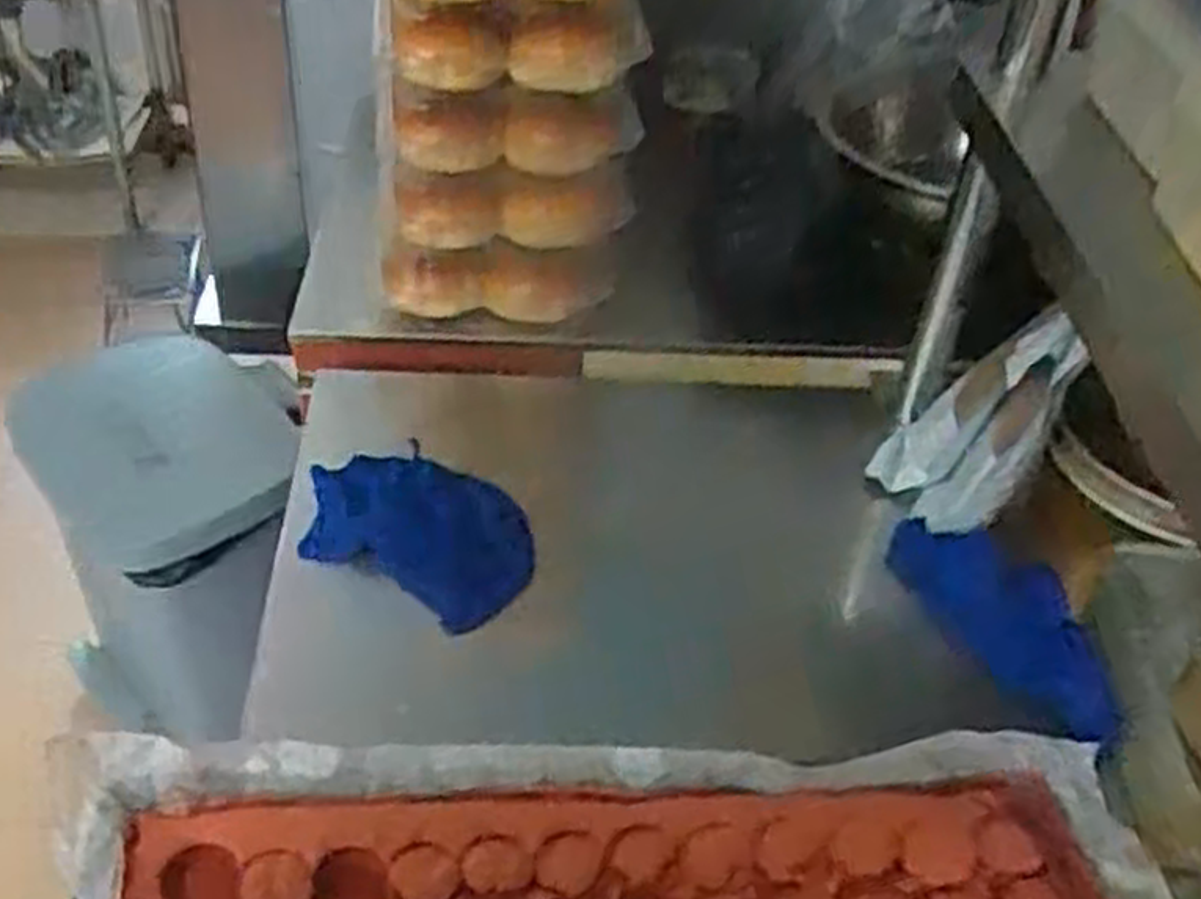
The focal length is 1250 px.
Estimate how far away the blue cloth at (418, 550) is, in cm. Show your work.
Edges: (311, 471), (531, 583)
Actual size ≈ 19.5 cm
Size in the image = sqrt((531 - 311)^2 + (583 - 471)^2) = 247 px
Distance = focal length * actual size / size in the image = 1250 * 19.5 / 247 = 98.7 cm
